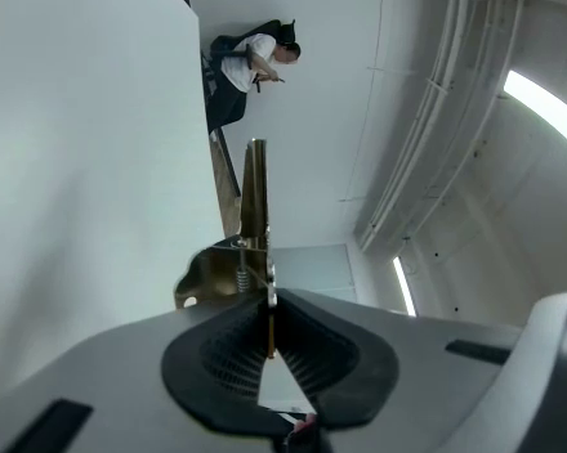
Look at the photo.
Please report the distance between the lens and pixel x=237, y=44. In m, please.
That's 1.249 metres.
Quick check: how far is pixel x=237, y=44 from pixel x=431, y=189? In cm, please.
I'd say 333.0 centimetres.
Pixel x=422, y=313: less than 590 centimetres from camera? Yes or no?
Yes.
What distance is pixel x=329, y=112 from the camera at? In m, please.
2.199 metres or so.
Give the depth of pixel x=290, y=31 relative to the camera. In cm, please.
The depth is 127.3 centimetres.
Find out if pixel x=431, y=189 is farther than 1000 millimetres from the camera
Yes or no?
Yes.
